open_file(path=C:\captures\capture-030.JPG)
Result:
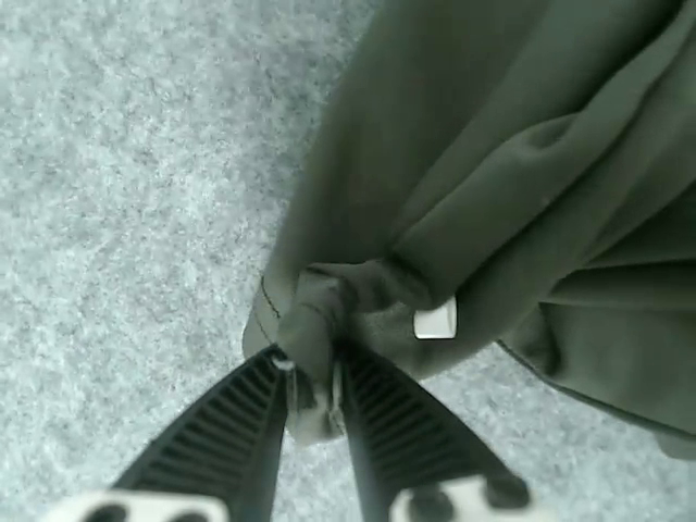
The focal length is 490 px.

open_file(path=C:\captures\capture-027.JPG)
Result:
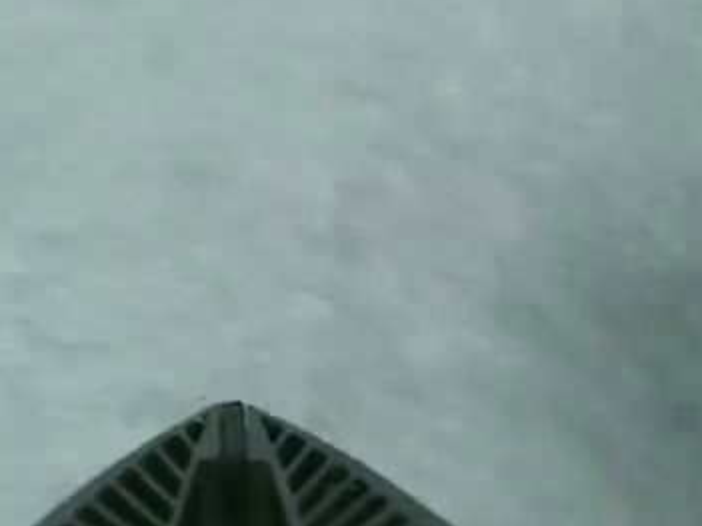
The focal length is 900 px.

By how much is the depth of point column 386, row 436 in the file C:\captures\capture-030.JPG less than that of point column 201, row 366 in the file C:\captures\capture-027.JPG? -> 25.5 centimeters
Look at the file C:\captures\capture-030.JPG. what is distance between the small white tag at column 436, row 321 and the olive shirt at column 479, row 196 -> ~3.6 centimeters
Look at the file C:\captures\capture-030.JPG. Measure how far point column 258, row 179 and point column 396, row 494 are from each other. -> ~10.2 centimeters
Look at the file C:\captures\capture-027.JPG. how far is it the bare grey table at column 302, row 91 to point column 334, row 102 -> ~1.5 centimeters
